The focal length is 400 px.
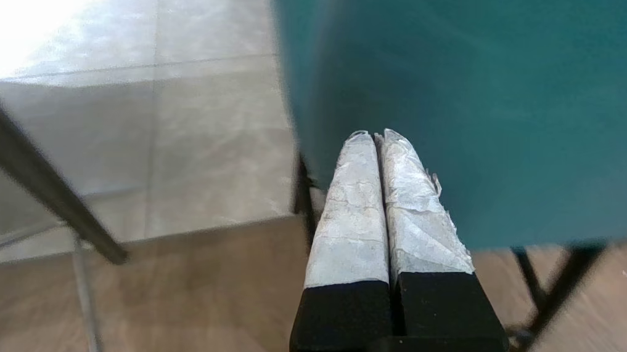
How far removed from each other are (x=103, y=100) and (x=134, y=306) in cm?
59.9

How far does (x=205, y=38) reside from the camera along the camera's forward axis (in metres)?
1.302

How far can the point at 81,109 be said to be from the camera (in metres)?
1.092

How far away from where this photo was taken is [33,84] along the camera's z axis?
113.8 centimetres

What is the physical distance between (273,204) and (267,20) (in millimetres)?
749

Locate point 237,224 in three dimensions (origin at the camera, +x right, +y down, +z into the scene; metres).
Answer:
(-0.169, 0.108, 0.912)

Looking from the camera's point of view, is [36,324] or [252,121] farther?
[252,121]

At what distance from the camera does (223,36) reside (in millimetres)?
1317

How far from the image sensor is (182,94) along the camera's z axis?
1144 millimetres

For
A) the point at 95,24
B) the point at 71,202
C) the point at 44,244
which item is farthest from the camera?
the point at 95,24

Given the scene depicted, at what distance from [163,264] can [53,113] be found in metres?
0.552

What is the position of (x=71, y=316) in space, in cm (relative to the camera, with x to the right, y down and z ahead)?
(-45.2, 26.4, 78.1)

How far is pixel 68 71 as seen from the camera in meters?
1.175

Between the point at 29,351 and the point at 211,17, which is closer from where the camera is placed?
the point at 29,351

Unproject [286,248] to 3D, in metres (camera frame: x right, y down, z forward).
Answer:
(-0.055, 0.158, 0.880)

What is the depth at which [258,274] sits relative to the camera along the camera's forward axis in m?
0.844

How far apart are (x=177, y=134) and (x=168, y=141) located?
0.031 m

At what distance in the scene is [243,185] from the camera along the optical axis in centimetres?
97.3

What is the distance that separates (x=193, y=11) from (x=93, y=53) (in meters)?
0.354

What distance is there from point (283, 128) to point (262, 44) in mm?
375

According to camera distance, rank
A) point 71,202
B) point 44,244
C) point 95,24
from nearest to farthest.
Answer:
point 71,202
point 44,244
point 95,24

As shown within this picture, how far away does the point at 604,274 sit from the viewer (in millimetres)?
869
